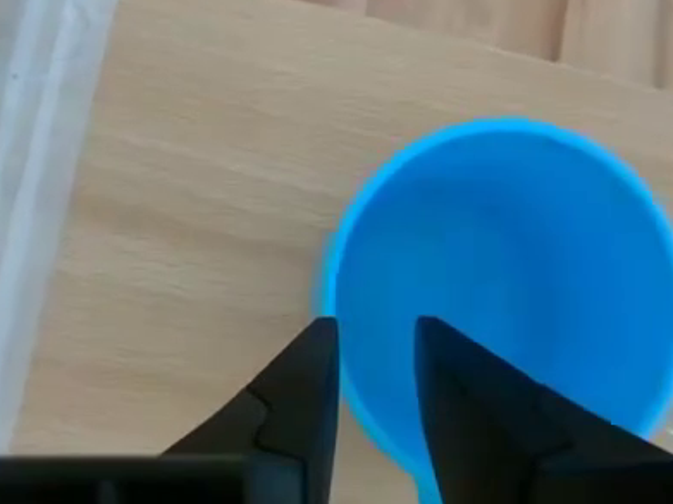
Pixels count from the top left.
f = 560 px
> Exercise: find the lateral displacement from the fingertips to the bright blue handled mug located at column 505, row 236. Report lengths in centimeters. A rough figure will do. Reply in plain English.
The horizontal offset in the image from the tool tip to the bright blue handled mug located at column 505, row 236 is 5 centimeters to the right.
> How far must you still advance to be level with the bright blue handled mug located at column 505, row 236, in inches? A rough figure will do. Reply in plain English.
The approach depth from the fingertips to the bright blue handled mug located at column 505, row 236 is about 3 inches.
